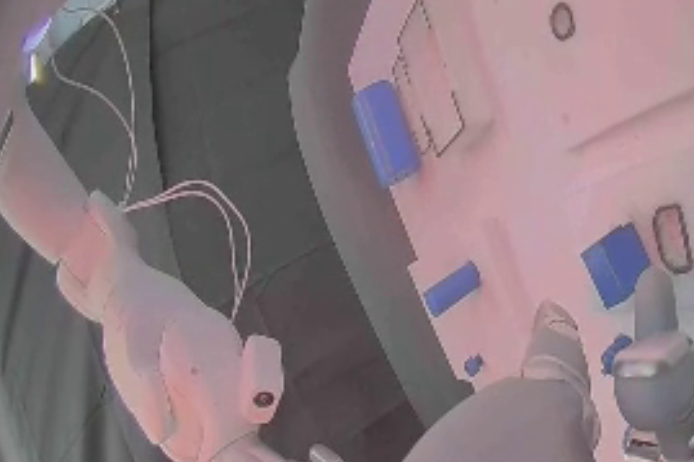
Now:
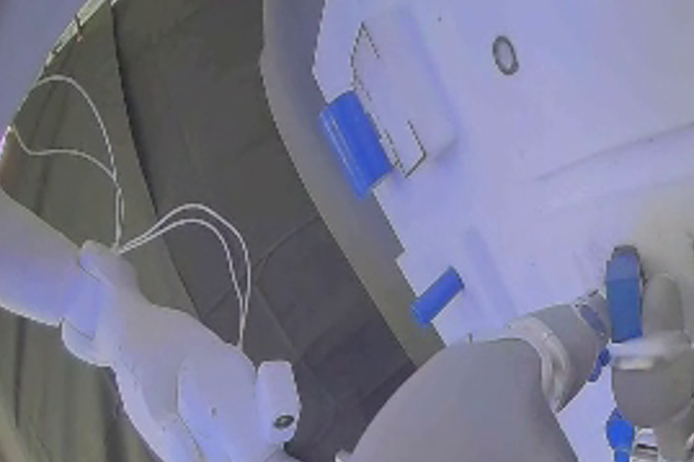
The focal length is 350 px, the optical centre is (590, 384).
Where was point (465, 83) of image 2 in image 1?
[513, 58]
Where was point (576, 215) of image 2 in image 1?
[617, 181]
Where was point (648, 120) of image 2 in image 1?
out of view
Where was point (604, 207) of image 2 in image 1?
[649, 167]
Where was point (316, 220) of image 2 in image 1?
[323, 246]
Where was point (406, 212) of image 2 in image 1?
[425, 213]
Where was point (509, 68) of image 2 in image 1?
[565, 33]
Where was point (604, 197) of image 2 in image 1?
[649, 158]
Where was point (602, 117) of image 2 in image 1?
[655, 71]
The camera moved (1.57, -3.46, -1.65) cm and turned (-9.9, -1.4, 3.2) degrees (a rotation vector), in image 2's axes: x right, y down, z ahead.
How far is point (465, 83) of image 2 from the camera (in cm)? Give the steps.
In image 1: (513, 58)
Lens distortion: too large to triangulate
Depth ~ 13.2 cm
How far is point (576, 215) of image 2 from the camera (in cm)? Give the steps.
In image 1: (617, 181)
Lens distortion: too large to triangulate
Depth ~ 13.9 cm
